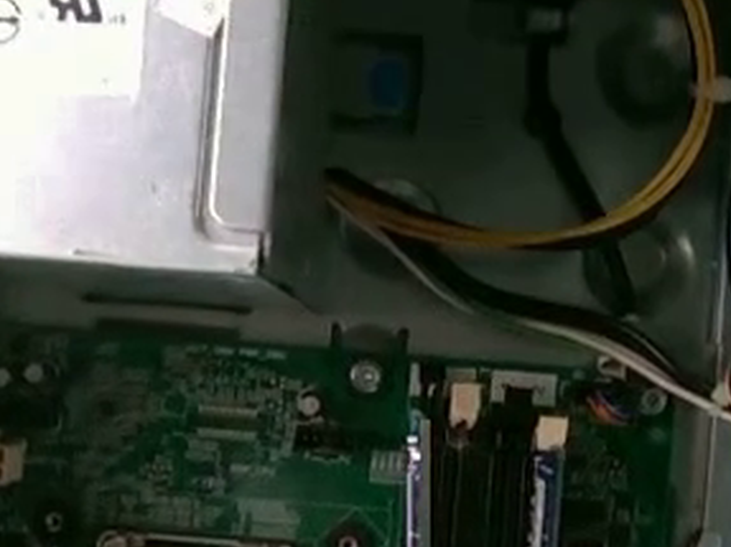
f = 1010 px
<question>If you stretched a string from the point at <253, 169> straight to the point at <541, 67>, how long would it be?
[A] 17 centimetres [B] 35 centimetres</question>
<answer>[A] 17 centimetres</answer>
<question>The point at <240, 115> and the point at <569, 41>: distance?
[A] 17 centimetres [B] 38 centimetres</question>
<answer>[A] 17 centimetres</answer>
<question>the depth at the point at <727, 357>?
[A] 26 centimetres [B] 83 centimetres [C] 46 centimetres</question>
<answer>[A] 26 centimetres</answer>
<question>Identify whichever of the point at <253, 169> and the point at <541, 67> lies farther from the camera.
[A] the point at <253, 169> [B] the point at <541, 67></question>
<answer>[B] the point at <541, 67></answer>
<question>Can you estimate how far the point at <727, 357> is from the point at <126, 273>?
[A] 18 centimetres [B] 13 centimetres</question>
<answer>[A] 18 centimetres</answer>
